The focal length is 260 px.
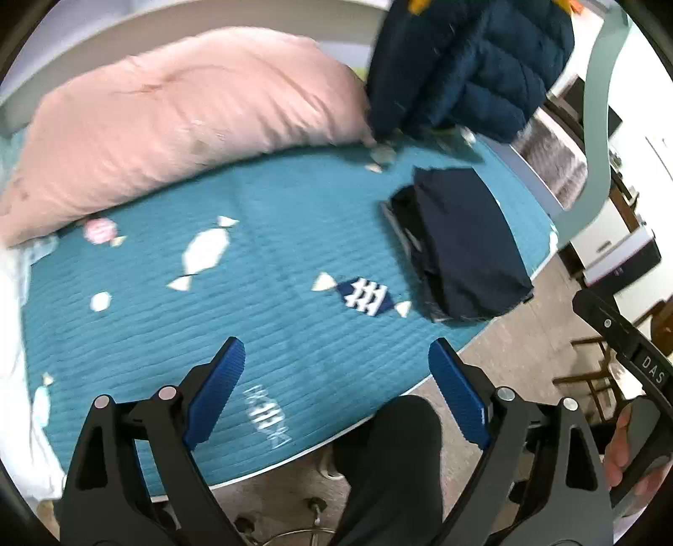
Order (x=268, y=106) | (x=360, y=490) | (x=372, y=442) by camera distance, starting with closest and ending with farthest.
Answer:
(x=360, y=490) → (x=372, y=442) → (x=268, y=106)

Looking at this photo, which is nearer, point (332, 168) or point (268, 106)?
point (268, 106)

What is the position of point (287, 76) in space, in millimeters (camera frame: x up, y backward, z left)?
(402, -412, 101)

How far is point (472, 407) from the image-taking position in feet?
0.244

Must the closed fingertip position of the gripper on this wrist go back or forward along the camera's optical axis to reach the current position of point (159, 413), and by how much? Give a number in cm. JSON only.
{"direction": "back", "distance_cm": 6.9}

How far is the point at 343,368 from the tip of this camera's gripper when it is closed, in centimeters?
27.2

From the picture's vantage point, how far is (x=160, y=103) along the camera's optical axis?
333 mm

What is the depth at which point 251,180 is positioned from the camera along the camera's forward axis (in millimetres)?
514

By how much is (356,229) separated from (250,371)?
327 mm

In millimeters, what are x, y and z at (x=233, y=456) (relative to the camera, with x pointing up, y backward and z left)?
(-264, -279, 148)

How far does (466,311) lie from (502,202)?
503mm

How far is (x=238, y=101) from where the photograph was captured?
1.265 feet

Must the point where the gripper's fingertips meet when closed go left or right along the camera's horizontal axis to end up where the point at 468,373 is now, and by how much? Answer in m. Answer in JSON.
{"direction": "right", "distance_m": 0.052}

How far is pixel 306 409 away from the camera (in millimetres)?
339

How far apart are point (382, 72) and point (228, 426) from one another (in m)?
0.680

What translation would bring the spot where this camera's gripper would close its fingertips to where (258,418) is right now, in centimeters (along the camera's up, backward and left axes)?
(-17.5, -18.6, 11.3)

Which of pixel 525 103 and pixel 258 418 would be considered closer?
pixel 258 418

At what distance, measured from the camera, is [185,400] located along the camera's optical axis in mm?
71

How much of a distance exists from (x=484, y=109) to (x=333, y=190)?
0.475m

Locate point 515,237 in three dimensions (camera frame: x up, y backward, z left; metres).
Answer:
(0.101, -0.625, -0.524)

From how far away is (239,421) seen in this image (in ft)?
1.011

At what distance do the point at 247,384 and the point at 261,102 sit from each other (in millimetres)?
496

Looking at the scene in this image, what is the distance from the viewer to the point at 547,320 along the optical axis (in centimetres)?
115.1

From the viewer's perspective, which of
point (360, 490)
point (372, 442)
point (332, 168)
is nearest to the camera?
point (360, 490)

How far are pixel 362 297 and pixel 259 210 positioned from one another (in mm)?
258

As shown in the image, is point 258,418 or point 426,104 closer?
point 258,418

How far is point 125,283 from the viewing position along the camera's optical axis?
1.164ft
